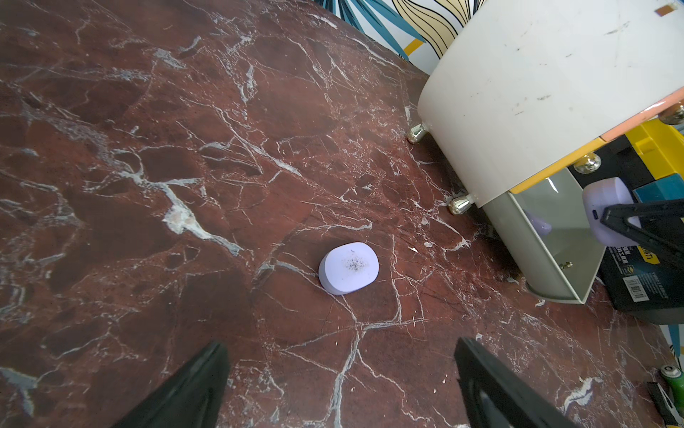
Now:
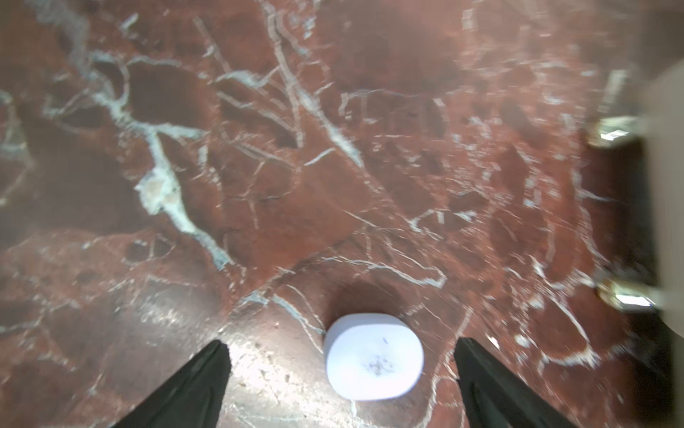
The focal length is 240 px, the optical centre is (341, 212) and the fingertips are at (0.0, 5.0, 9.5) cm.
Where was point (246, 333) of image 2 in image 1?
[267, 290]
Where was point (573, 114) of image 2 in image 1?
[396, 128]
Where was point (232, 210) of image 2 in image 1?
[232, 218]
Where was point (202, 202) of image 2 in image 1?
[211, 218]
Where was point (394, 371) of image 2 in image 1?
[364, 265]
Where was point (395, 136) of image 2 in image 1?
[313, 157]
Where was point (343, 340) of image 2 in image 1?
[330, 258]
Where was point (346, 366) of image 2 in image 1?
[337, 272]
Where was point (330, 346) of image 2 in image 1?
[323, 266]
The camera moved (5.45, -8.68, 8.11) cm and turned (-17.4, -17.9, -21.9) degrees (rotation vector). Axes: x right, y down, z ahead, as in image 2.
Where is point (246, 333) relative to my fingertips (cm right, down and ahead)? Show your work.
In image 1: (267, 290)
Lens distortion: small
Corrected for the turn = (267, 290) rotated by (17.4, 17.9, 21.9) degrees = (336, 197)
Disparity in y = 197 - 333 = -136 px
Pixels from centre = 197 - 212 = -15 px
Depth = (focal length * move down - pixels from centre * move ahead) / disparity = (240 * (-8.68) - (-15) * 8.11) / (-136) = (-2083.2 - (-121.65)) / (-136) = -1961.55 / (-136) = 14.4 cm
Right of the camera ~ -5.7 cm
Down from the camera ~ 6.8 cm
Offset = (right, down, depth) - fingertips = (-5.7, 6.8, 14.4) - (0.0, 5.0, 9.5) = (-5.7, 1.8, 4.9) cm
Would the fingertips close on that exact spot? no
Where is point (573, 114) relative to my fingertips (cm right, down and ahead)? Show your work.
In image 1: (396, 128)
Lens distortion: small, but non-square pixels can throw off triangulation
Depth by eye ~ 20.8 cm
Right of the camera ~ 20.1 cm
Down from the camera ~ -8.0 cm
Offset = (right, down, depth) - fingertips = (20.1, -8.0, 20.8) - (0.0, 5.0, 9.5) = (20.1, -13.0, 11.3) cm
Would the fingertips close on that exact spot? no
